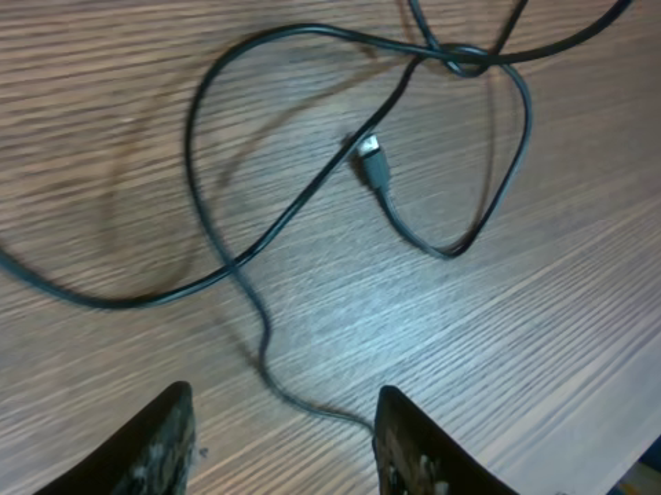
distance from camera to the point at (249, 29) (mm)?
That's 153 millimetres.
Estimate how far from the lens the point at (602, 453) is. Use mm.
The depth is 419 millimetres.
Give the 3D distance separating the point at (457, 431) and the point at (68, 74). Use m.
Estimated: 0.271 metres.
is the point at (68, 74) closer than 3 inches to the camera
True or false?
False.
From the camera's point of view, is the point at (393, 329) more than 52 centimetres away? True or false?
False.
